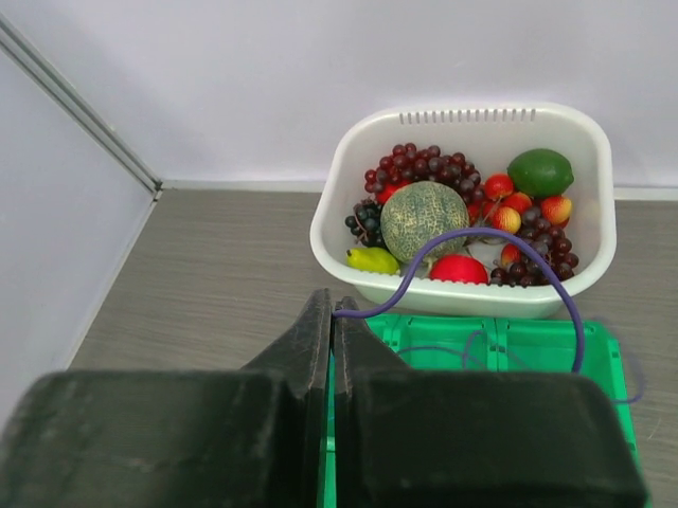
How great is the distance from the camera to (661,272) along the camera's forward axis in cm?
53.5

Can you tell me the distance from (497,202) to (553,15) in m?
0.229

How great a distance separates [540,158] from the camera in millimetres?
553

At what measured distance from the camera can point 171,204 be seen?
2.845 ft

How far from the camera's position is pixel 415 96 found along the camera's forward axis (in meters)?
0.583

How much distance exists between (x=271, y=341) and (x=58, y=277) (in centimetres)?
44.4

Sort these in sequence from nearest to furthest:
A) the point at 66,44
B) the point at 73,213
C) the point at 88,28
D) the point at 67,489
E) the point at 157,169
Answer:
the point at 67,489, the point at 88,28, the point at 66,44, the point at 73,213, the point at 157,169

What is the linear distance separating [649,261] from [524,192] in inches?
7.30

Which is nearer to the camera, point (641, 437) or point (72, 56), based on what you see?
point (641, 437)

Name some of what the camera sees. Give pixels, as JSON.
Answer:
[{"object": "thin purple cable", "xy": [480, 231]}]

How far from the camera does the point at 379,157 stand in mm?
639

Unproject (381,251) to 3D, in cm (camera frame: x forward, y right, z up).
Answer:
(59.1, 5.9, 0.3)

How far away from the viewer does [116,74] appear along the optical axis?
0.684 m

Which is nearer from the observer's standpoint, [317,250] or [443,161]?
[317,250]

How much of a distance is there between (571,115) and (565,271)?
197 mm

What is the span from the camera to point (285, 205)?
2.545 ft

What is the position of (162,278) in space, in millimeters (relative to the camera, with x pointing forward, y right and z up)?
(766, -330, -47)

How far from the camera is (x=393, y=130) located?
617mm
